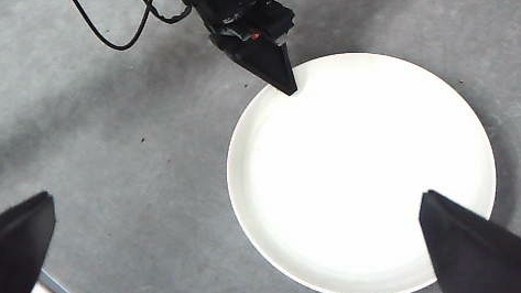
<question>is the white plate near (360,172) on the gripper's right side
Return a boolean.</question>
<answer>true</answer>
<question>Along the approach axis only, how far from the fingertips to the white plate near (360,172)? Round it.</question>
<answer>about 26 centimeters</answer>
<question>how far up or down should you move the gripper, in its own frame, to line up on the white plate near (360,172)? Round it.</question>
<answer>down 15 centimeters</answer>
